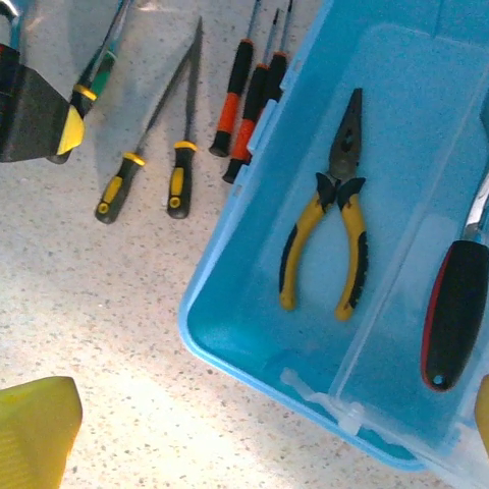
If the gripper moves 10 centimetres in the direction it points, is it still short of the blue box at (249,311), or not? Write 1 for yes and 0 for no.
1
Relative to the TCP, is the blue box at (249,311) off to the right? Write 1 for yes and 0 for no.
0
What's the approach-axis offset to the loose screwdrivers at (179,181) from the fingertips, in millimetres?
That'd be 227 millimetres.
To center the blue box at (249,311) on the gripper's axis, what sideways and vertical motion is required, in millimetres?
Move the gripper 17 millimetres to the left and 93 millimetres down.
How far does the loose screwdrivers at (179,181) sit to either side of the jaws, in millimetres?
72 millimetres to the left, roughly.
